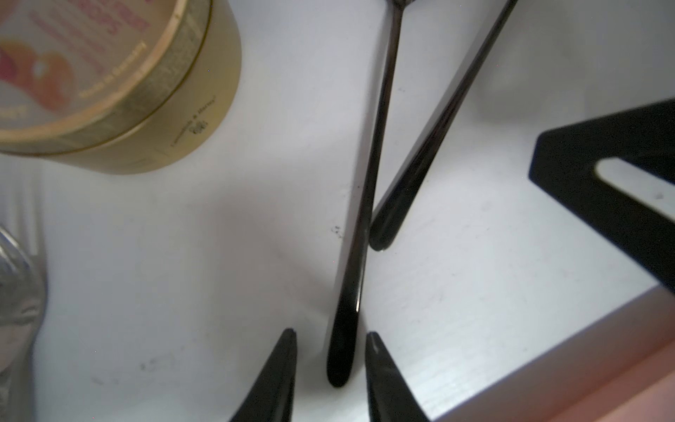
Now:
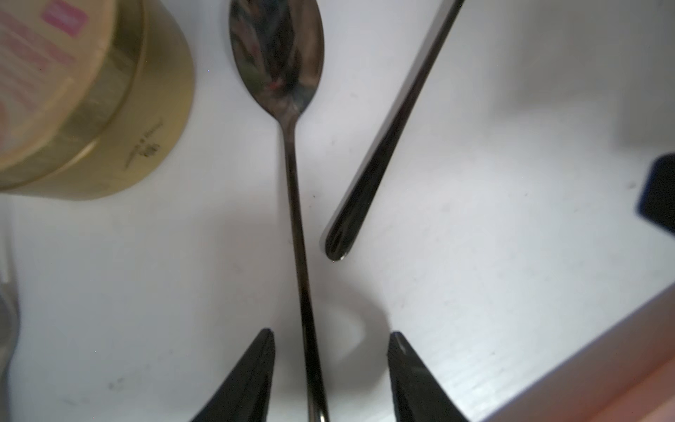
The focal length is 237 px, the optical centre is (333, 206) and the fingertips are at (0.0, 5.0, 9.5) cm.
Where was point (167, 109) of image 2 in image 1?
[220, 87]
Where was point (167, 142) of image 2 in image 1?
[214, 121]
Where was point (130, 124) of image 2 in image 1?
[188, 99]
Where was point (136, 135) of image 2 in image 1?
[191, 110]
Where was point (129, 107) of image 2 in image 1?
[192, 80]
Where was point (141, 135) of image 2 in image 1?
[195, 111]
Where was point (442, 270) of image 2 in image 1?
[479, 266]
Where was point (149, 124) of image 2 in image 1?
[203, 101]
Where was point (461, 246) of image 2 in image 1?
[499, 244]
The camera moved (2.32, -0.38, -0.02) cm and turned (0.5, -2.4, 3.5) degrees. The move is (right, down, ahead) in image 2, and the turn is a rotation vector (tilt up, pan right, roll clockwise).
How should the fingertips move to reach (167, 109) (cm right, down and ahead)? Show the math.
Match in image 1: (220, 87)
Lens distortion: small
With the camera's turn undone = (220, 87) rotated by (-0.5, 2.4, -3.5) degrees = (226, 98)
Disparity in x = 226 - 167 = 59 px
Pixels from centre = 226 - 333 = -107 px
Depth = (focal length × move right - pixels from centre × move ahead) / disparity = (237 × 2.32 - (-107) × (-0.02)) / 59 = (549.84 - 2.14) / 59 = 547.7 / 59 = 9.3 cm
Right of the camera ≈ -6.6 cm
Down from the camera ≈ -3.6 cm
From the fingertips = (right, down, depth) - fingertips = (-6.6, -3.6, 9.3) - (0.0, 5.0, 9.5) = (-6.6, -8.6, -0.2) cm
Between the fingers? no
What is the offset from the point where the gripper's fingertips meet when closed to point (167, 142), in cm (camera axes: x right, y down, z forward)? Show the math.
Match in image 1: (214, 121)
Lens distortion: small
With the camera's turn undone = (214, 121) rotated by (-0.5, 2.4, -3.5) degrees = (222, 132)
Disparity in x = 222 - 167 = 55 px
Pixels from centre = 222 - 333 = -111 px
Depth = (focal length × move right - pixels from centre × move ahead) / disparity = (237 × 2.32 - (-111) × (-0.02)) / 55 = (549.84 - 2.22) / 55 = 547.62 / 55 = 10.0 cm
Right of the camera ≈ -7.0 cm
Down from the camera ≈ -2.5 cm
From the fingertips = (right, down, depth) - fingertips = (-7.0, -2.5, 10.0) - (0.0, 5.0, 9.5) = (-7.0, -7.5, 0.5) cm
Between the fingers? no
